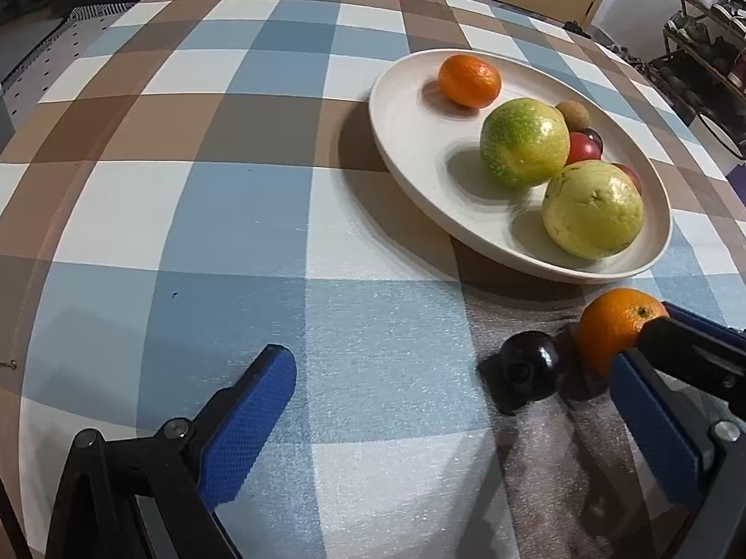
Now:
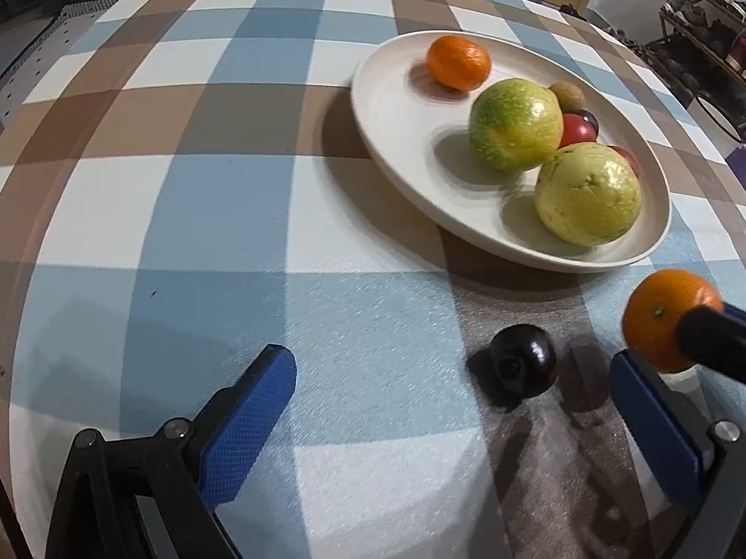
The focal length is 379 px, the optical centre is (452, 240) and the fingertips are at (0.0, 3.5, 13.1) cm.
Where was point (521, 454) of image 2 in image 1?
[529, 455]
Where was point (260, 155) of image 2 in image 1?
[279, 165]
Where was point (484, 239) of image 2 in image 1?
[495, 250]
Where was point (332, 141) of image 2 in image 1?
[348, 153]
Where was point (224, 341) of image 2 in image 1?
[244, 343]
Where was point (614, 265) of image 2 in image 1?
[617, 276]
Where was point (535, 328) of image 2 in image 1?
[543, 335]
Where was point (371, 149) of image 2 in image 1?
[388, 162]
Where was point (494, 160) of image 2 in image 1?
[504, 176]
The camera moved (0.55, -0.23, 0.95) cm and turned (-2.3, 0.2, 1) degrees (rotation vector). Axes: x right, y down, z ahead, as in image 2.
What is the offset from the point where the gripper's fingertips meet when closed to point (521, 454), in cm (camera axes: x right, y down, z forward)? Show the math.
Same point in image 1: (529, 455)
Lens distortion: significant, but it mostly cancels in the depth
Without the rotation = (529, 455) rotated by (2.3, -0.2, -1) degrees = (530, 434)
Shift in y = 434 - 454 = -20 px
Pixels from centre = 434 - 240 = 194 px
Depth = (focal length * move down - pixels from centre * move ahead) / shift = (379 * (-0.23) - 194 * 0.95) / (-20) = (-87.17 - 184.3) / (-20) = -271.47 / (-20) = 13.6 cm
Right of the camera ~ 2.9 cm
Down from the camera ~ 8.9 cm
Offset = (right, down, depth) - fingertips = (2.9, 8.9, 13.6) - (0.0, 3.5, 13.1) = (2.9, 5.4, 0.5) cm
Between the fingers? no
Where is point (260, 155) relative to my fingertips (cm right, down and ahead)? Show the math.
Same point in image 1: (279, 165)
Lens distortion: too large to triangulate
Depth by eye ~ 18.8 cm
Right of the camera ~ -10.7 cm
Down from the camera ~ -4.7 cm
Offset = (right, down, depth) - fingertips = (-10.7, -4.7, 18.8) - (0.0, 3.5, 13.1) = (-10.7, -8.2, 5.7) cm
Between the fingers? no
